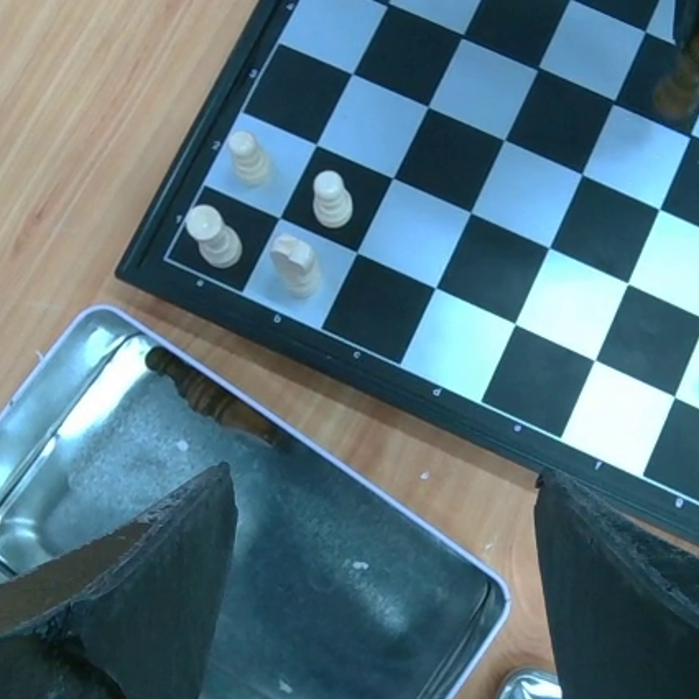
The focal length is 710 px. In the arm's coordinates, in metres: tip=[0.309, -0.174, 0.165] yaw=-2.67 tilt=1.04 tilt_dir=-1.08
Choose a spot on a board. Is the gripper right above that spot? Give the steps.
Board: at (589, 250)
Where the gripper would land: (394, 495)
Offset right in the image ~ 0.079 m
Offset up in the image ~ 0.102 m
Image right, in the arm's axes = (cos(yaw), sin(yaw)) = (cos(-2.67), sin(-2.67)) = (-0.891, -0.454)
Image up, in the arm's axes = (-sin(yaw), cos(yaw)) = (0.454, -0.891)
Move = offset right * image right + offset up * image up = 0.079 * (-0.891, -0.454) + 0.102 * (0.454, -0.891) = (-0.024, -0.127) m
Target = tip + move = (0.309, -0.174) + (-0.024, -0.127) = (0.285, -0.301) m
Distance to move = sqrt((-0.024)**2 + (-0.127)**2) = 0.129 m
Lined up (within 0.02 m)? 0.129 >= 0.02, so no
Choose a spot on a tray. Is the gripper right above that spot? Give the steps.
Tray: at (365, 609)
Where the gripper would land: (394, 495)
Offset right in the image ~ -0.012 m
Offset up in the image ~ -0.046 m
Image right, in the arm's axes = (cos(yaw), sin(yaw)) = (cos(-2.67), sin(-2.67)) = (-0.891, -0.454)
Image up, in the arm's axes = (-sin(yaw), cos(yaw)) = (0.454, -0.891)
Move = offset right * image right + offset up * image up = -0.012 * (-0.891, -0.454) + (-0.046) * (0.454, -0.891) = (-0.010, 0.046) m
Target = tip + move = (0.309, -0.174) + (-0.010, 0.046) = (0.299, -0.128) m
Distance to move = sqrt((-0.010)**2 + 0.046**2) = 0.047 m
Lined up (within 0.02 m)? 0.047 >= 0.02, so no
